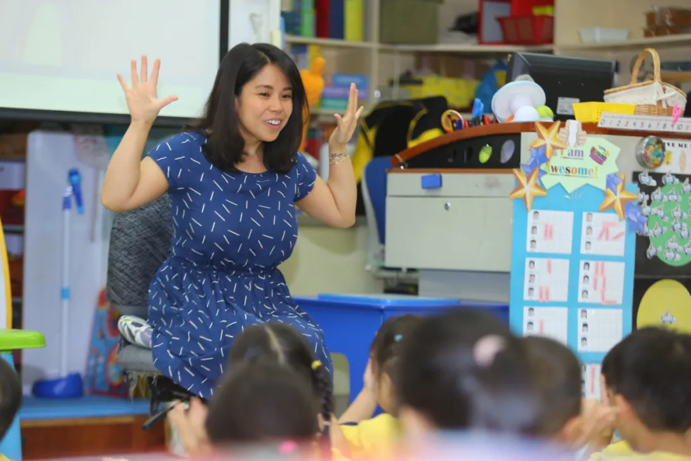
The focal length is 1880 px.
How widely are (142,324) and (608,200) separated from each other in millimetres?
1175

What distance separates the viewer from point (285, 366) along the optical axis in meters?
1.97

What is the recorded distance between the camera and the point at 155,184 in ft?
12.4

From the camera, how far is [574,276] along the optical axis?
4437mm

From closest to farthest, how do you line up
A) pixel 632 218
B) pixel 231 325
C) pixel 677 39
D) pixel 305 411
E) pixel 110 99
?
pixel 305 411, pixel 231 325, pixel 632 218, pixel 110 99, pixel 677 39

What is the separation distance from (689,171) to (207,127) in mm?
1363

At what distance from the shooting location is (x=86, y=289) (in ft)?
19.4

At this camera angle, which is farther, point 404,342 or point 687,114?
point 687,114

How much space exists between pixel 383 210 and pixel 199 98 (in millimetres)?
686

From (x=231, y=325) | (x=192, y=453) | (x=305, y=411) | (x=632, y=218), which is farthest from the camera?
(x=632, y=218)

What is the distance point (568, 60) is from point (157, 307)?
1.74 m

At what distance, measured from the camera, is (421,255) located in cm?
493

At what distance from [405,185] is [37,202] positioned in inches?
52.9

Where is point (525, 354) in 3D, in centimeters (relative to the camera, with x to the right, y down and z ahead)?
(15, 10, 158)

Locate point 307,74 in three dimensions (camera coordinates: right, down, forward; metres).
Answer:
(-0.12, -0.50, 6.02)

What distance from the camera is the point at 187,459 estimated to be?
4648 mm

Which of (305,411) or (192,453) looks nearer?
(305,411)

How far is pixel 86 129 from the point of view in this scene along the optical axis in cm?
584

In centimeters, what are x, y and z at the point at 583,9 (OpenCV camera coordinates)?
(108, -100, 852)

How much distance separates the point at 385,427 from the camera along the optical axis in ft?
9.23

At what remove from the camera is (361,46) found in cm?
886

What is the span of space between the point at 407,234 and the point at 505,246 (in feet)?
1.61

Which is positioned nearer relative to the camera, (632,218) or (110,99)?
(632,218)
